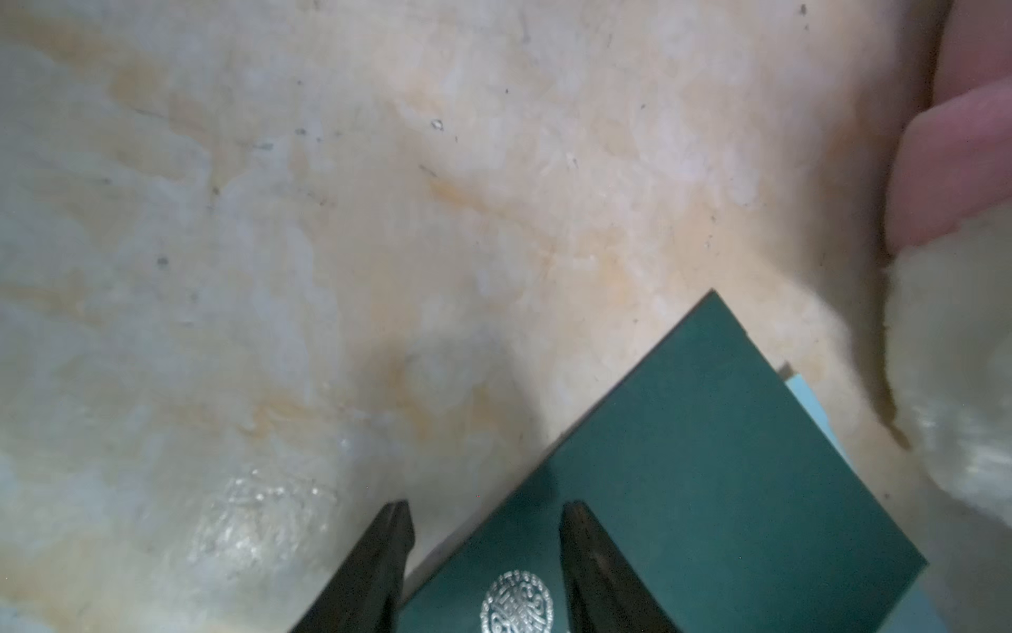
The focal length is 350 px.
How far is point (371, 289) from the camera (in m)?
0.095
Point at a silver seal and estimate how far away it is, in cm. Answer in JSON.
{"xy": [517, 603], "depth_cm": 9.9}
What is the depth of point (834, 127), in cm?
13.3
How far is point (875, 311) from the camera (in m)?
0.137
